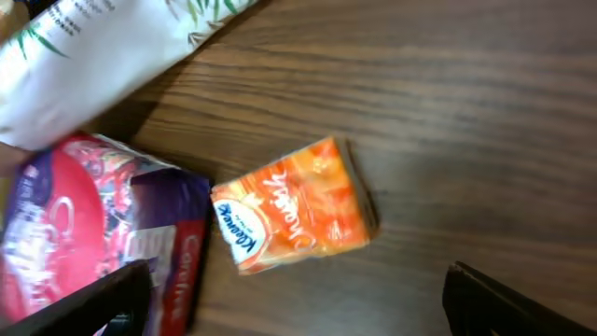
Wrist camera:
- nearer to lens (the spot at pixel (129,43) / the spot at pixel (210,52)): The spot at pixel (129,43).
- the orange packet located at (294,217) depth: 5.7 inches.
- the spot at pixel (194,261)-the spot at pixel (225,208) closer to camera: The spot at pixel (225,208).
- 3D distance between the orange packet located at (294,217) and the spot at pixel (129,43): 5.3 inches.
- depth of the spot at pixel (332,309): 6.6 inches.
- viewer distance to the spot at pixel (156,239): 6.1 inches.
